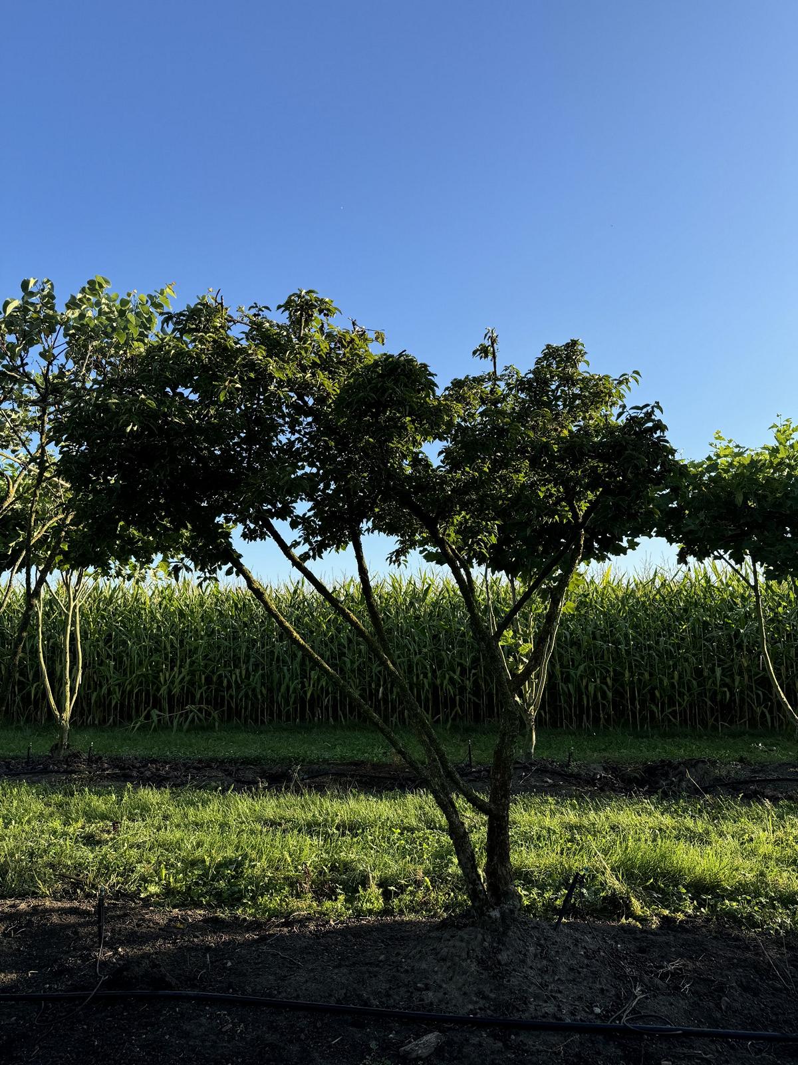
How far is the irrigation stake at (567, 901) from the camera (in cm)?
359.4
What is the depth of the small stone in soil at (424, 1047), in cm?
281.1
